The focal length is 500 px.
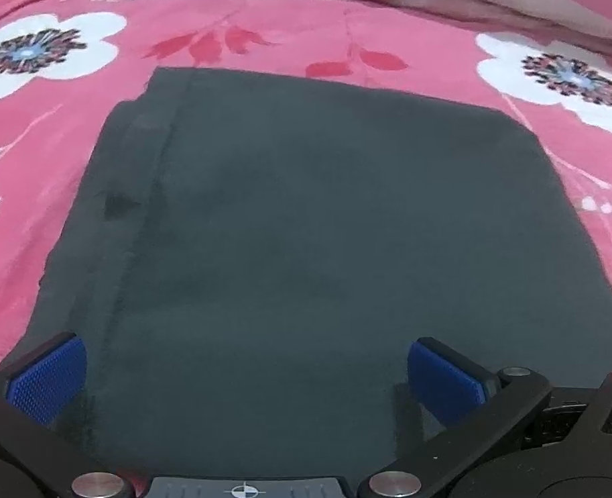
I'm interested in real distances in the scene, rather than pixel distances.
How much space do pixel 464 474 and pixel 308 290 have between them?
0.120 meters

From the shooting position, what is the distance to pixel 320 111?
25.2 cm

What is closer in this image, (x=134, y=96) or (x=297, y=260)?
(x=297, y=260)

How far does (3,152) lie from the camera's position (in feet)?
0.967

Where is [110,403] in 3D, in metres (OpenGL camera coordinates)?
(-0.063, -0.051, -0.150)

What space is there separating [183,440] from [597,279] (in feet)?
0.611

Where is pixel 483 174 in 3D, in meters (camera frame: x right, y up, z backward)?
(0.093, 0.037, -0.249)

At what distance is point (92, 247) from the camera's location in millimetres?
187

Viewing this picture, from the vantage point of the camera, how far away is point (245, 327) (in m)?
0.171

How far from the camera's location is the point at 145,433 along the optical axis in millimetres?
145

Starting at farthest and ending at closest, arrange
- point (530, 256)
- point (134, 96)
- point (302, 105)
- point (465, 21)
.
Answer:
point (465, 21) → point (134, 96) → point (302, 105) → point (530, 256)

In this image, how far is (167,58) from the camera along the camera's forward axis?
0.432 metres

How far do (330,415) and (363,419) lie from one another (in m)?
0.011

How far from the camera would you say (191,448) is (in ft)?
0.470

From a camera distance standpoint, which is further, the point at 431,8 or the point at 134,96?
the point at 431,8

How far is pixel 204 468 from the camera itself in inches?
5.51

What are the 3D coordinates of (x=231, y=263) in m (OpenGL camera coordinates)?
(-0.028, -0.005, -0.186)

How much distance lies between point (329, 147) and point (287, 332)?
10.1 centimetres

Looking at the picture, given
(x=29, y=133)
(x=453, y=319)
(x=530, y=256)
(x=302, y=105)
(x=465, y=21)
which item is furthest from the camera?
(x=465, y=21)

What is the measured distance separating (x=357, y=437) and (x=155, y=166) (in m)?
0.137

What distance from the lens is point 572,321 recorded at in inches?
7.06

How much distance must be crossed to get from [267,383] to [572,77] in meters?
0.487
